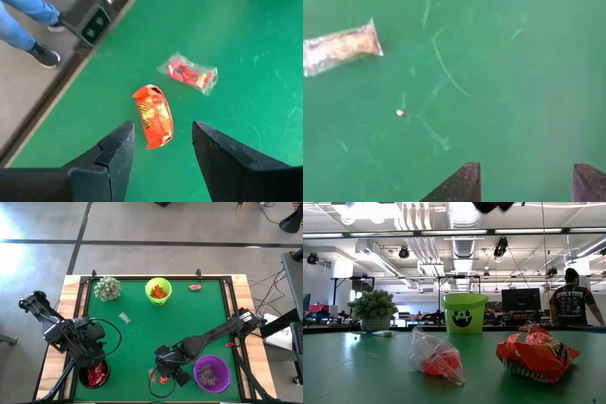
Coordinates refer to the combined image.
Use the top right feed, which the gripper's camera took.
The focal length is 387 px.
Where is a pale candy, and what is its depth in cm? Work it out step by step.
Position in the image: (339, 47)
Opposite edges: (334, 33), (343, 63)
Span in the image = sqrt((343 - 334)**2 + (63 - 33)**2) = 31 px
Real span ~ 3.2 cm
Distance from the camera = focal length * real span / span in the image = 387 * 3.2 / 31 = 39.9 cm
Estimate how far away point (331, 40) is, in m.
0.37
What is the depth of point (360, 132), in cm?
35.9
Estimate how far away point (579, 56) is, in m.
0.37
